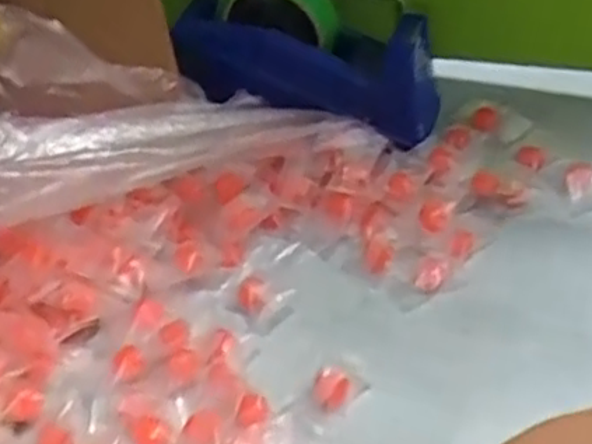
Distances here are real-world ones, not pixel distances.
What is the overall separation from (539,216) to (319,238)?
16.0 cm

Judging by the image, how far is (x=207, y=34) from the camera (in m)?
0.640

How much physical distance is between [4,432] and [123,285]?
4.43 inches

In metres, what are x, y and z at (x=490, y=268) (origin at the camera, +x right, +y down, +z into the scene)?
(0.130, 0.031, 0.540)

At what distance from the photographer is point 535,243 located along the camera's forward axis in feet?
1.856

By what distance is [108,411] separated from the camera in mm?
489

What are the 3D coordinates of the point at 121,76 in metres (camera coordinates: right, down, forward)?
(-0.123, -0.102, 0.562)

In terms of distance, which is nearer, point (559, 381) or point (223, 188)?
point (559, 381)

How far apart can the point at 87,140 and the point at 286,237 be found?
0.536ft

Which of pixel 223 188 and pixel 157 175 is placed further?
pixel 223 188

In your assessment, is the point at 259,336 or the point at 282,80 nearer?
the point at 259,336

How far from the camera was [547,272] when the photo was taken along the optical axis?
54.7 centimetres

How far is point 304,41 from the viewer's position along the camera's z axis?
0.624 meters

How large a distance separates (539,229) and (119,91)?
31.6cm

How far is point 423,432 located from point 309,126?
23.2 cm

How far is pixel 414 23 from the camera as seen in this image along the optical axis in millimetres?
604

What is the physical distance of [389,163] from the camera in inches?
23.56

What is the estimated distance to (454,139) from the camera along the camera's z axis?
2.092ft

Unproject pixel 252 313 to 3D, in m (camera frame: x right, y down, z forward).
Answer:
(-0.029, 0.060, 0.539)

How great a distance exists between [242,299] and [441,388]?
0.143 meters

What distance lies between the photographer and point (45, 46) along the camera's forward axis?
0.538 metres
